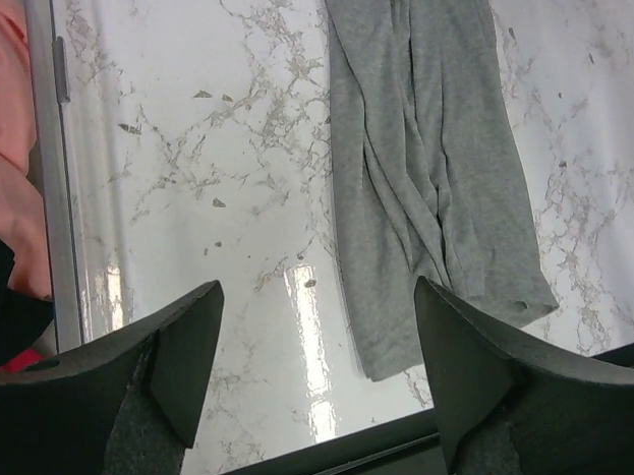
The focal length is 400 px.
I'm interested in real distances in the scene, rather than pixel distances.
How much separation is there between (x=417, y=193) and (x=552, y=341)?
24.2 centimetres

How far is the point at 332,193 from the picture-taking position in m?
0.36

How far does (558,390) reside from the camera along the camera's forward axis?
0.192 feet

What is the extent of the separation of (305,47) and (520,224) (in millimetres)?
291

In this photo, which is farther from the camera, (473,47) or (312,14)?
(473,47)

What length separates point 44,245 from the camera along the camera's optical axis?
24.7cm

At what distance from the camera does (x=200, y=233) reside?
32.4 cm

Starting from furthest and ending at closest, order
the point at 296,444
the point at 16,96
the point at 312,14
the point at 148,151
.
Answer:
the point at 312,14 > the point at 296,444 > the point at 148,151 > the point at 16,96

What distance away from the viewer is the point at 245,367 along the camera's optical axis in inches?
12.96

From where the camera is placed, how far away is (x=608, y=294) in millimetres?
474

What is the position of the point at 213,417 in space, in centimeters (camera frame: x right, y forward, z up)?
(-8.3, 31.8, -14.4)

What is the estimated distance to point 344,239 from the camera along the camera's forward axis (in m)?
0.36

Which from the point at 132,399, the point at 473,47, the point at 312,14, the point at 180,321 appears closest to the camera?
the point at 132,399

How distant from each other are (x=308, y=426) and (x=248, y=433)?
0.05 metres

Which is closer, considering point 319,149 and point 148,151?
point 148,151

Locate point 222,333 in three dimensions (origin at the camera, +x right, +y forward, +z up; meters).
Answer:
(-0.077, 0.324, -0.078)

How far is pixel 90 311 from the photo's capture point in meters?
0.29

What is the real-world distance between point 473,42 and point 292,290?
1.090ft

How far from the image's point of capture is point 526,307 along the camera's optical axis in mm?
417

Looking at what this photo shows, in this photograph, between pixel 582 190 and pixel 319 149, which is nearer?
pixel 319 149

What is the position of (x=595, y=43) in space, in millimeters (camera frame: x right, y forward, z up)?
(351, 494, 245)

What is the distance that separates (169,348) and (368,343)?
0.935ft

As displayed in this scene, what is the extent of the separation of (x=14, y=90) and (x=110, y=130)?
0.07 m
